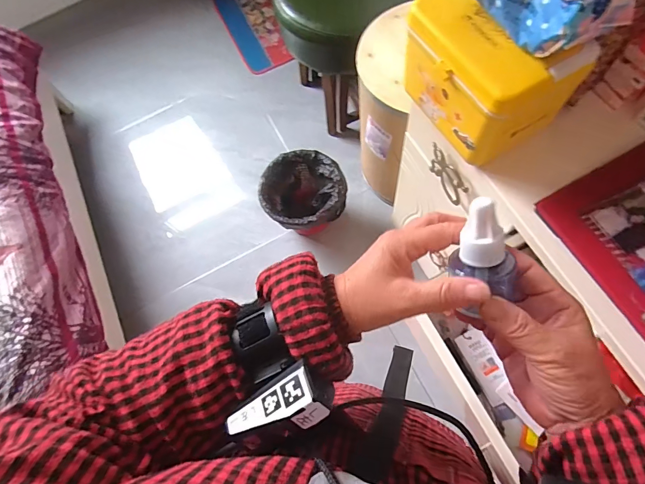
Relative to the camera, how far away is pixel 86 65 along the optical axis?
167.1 cm

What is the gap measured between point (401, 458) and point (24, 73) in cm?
164.2

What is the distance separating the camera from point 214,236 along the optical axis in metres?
1.511

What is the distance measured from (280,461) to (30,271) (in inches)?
38.86

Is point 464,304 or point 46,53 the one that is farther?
point 46,53

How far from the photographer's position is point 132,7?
1.726 meters

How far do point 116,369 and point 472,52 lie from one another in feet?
1.666

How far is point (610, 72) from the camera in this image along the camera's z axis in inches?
21.91

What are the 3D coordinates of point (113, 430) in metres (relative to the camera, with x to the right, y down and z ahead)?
(-0.135, 0.122, 0.244)

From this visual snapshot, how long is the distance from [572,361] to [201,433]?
0.246 m

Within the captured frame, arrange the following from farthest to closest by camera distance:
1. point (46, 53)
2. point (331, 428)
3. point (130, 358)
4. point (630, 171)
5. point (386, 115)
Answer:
point (46, 53) → point (386, 115) → point (630, 171) → point (331, 428) → point (130, 358)

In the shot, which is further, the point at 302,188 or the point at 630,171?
the point at 302,188

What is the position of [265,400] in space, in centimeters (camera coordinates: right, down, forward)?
(-3.5, 9.9, 23.4)

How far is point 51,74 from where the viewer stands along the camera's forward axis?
5.259 feet

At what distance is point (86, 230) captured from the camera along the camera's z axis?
4.028ft

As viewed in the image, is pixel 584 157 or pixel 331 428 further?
pixel 584 157

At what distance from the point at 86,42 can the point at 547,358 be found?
6.809ft

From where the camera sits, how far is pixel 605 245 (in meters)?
0.509

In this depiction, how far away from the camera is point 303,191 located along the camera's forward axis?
4.359ft

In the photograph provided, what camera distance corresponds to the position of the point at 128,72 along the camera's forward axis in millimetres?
1727

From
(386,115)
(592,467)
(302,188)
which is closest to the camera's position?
(592,467)

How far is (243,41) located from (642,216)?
1.669 meters

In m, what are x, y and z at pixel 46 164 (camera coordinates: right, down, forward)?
(-0.824, -0.230, 1.120)
